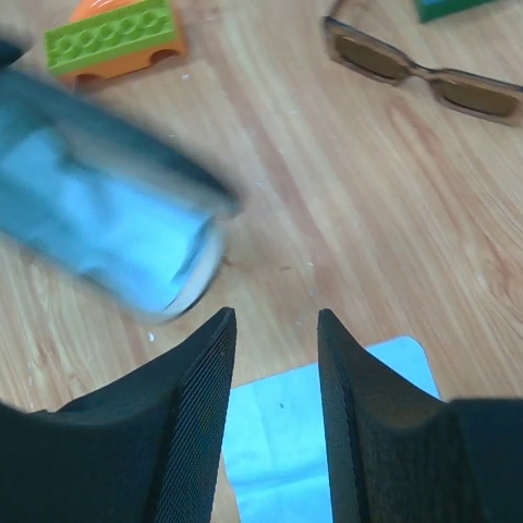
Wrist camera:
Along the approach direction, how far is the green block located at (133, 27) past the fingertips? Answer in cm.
Roughly 25.9 centimetres
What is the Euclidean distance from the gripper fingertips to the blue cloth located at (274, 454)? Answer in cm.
Roughly 18.0 centimetres
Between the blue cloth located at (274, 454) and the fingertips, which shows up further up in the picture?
The fingertips
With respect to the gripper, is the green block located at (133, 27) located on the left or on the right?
Left
